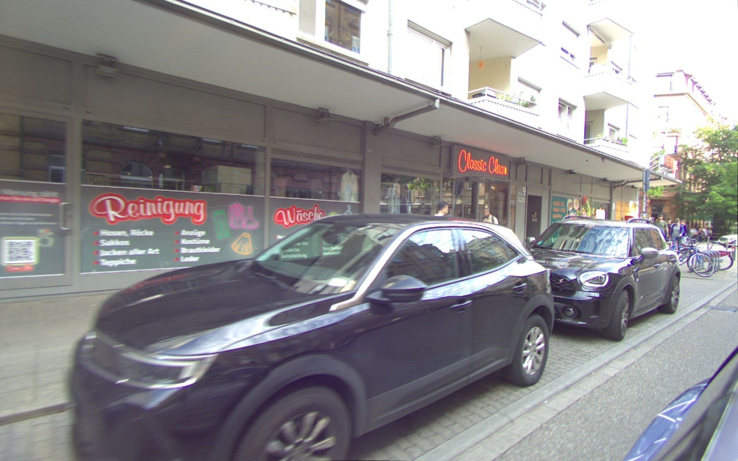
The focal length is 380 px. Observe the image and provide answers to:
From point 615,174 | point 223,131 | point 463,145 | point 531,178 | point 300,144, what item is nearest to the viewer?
point 223,131

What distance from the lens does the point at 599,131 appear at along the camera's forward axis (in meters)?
17.1

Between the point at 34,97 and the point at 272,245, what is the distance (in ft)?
14.6

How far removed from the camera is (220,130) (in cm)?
674

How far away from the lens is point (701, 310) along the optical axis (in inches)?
276

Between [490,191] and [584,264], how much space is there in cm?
823

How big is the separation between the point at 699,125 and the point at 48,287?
55759 millimetres

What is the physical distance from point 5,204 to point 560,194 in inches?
639

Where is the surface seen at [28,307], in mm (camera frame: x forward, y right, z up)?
(4927, -4333, -1014)

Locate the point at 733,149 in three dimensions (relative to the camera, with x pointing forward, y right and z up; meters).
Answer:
(39.54, 38.35, 7.66)

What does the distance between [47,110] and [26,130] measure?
463 cm

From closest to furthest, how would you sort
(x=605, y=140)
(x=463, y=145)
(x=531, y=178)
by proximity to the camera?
(x=463, y=145)
(x=531, y=178)
(x=605, y=140)

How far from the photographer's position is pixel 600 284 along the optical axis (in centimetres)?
485

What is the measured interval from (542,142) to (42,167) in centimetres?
1396

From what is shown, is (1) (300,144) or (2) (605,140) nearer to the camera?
(1) (300,144)

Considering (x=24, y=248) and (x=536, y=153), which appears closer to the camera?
(x=24, y=248)

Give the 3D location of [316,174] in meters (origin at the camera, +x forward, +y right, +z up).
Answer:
(9.57, -1.19, 1.24)

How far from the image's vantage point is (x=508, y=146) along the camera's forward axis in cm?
1167

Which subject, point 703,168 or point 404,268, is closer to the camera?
point 404,268

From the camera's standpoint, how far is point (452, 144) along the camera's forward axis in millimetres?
10835

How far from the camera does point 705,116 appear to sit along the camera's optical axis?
47988 millimetres

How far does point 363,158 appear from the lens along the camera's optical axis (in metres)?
8.76

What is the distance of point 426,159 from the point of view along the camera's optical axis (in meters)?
10.2
